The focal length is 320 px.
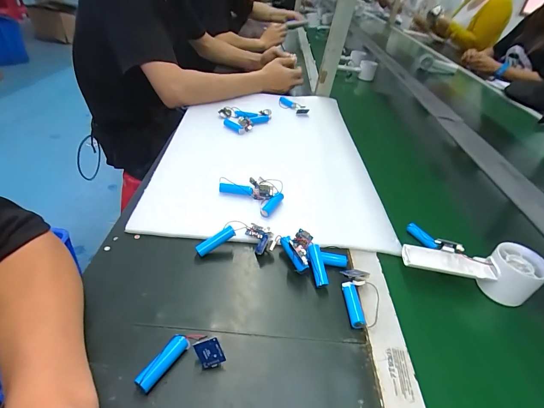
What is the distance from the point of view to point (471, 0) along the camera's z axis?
87.27 inches

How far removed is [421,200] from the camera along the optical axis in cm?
197.3

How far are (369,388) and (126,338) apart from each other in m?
0.226

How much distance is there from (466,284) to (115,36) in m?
0.854

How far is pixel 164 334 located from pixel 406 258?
11.59 inches

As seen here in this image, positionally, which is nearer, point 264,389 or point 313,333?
point 264,389

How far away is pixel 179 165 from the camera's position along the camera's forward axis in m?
0.770

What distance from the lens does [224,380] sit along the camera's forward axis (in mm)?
278

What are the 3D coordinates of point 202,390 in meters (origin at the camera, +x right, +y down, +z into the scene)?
(-0.059, 0.157, 0.269)

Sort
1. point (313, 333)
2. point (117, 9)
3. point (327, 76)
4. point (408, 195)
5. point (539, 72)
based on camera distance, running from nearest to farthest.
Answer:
point (313, 333)
point (117, 9)
point (327, 76)
point (539, 72)
point (408, 195)

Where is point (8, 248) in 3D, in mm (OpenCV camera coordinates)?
(-239, 41, 288)

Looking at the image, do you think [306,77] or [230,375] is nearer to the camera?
[230,375]

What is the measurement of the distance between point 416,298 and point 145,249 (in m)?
0.358

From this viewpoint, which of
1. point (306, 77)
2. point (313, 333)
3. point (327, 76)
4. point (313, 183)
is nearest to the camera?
point (313, 333)

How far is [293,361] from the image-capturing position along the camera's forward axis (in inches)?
11.76

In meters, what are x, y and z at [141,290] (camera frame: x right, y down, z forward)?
(-0.142, 0.093, 0.345)

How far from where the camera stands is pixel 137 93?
809 millimetres

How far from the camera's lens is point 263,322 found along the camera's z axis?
0.329m

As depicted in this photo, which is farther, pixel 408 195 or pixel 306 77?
pixel 408 195

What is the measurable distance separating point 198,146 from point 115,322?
1.615 feet

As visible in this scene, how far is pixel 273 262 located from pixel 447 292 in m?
0.225

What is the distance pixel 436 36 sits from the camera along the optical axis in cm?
228.9

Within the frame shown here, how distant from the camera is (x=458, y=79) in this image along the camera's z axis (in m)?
1.460
